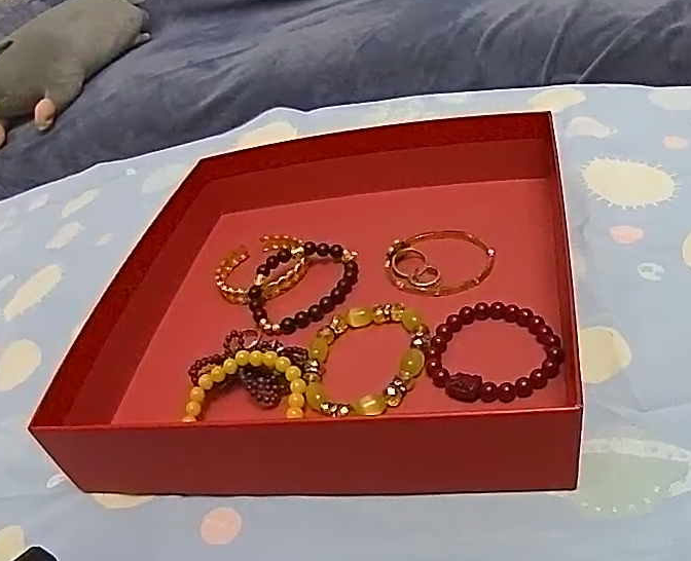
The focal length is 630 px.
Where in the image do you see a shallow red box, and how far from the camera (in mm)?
[310,456], 237 mm

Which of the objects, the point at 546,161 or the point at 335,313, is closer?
the point at 335,313

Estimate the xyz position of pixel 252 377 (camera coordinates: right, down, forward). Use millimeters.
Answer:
(-46, 46, 310)

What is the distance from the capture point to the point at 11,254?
0.566 metres

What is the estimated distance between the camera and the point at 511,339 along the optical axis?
0.966 ft

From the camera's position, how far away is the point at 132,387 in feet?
1.133

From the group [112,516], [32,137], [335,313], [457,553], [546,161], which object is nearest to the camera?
[457,553]

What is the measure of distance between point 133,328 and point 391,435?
200mm

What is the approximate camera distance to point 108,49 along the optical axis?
1.238 metres

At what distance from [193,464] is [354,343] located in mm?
106

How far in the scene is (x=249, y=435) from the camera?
0.234 meters

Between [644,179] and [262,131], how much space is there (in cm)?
34.5

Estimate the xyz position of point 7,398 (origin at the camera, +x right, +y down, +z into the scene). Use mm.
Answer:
(-232, 63, 383)

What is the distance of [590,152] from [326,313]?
0.223 meters

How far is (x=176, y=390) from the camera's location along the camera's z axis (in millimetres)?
333

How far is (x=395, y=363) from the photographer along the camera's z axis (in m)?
0.303

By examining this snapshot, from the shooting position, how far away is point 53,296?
463mm

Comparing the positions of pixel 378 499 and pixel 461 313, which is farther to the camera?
pixel 461 313
